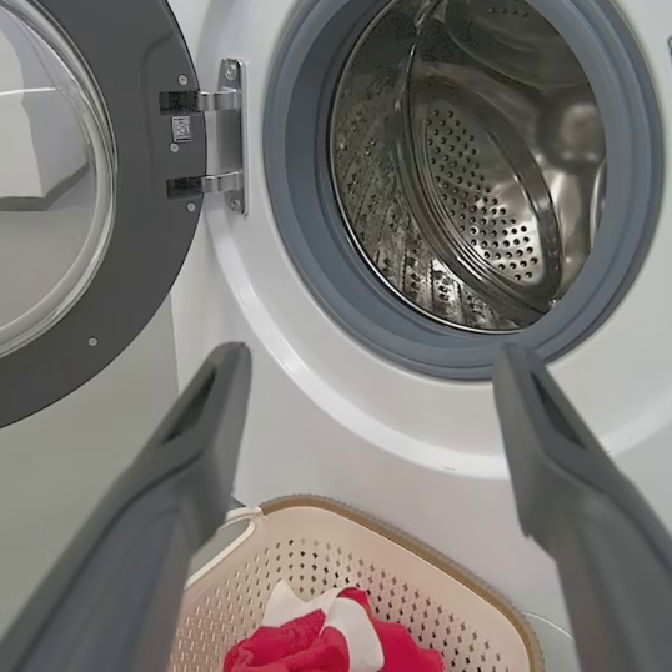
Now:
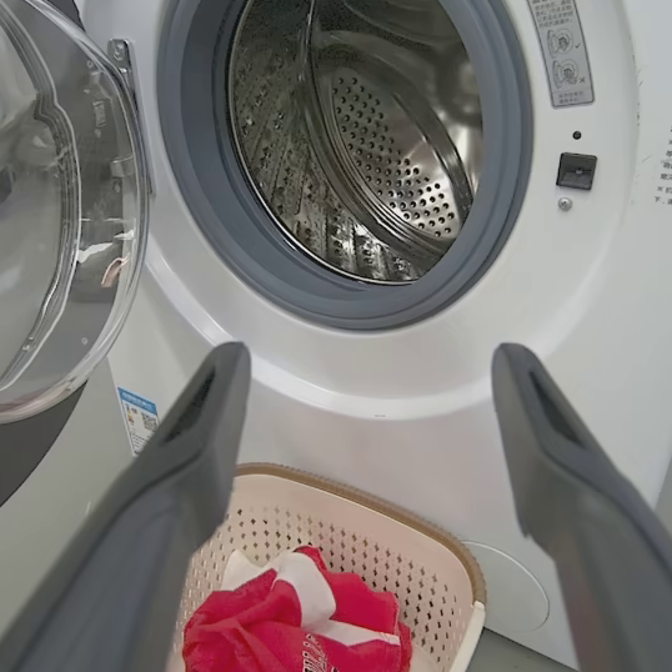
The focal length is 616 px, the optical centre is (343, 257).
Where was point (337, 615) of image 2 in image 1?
[384, 669]
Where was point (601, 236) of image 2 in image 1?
out of view
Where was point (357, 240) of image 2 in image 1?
[434, 274]
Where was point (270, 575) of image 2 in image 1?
[318, 616]
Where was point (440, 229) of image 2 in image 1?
[521, 272]
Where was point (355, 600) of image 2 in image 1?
[401, 654]
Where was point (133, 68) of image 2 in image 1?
[242, 88]
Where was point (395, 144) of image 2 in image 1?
[484, 181]
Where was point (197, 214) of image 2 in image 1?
[287, 237]
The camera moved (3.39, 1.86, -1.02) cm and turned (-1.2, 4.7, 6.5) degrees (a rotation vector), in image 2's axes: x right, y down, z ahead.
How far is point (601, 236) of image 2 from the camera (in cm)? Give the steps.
Match in image 1: out of view, so can't triangulate
Depth by eye ~ 37.8 cm
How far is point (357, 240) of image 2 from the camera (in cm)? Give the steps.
Match in image 1: (434, 274)
Lens distortion: small
With the camera's turn undone = (434, 274) rotated by (1.2, -4.7, -6.5) degrees = (384, 254)
Parallax in x = 384 - 357 = 27 px
Pixels from centre = 384 - 343 = 41 px
Depth = (focal length * move right - pixels from centre * move ahead) / parallax = (616 * 3.39 - 41 * (-1.02)) / 27 = (2088.24 - (-41.82)) / 27 = 2130.06 / 27 = 78.9 cm
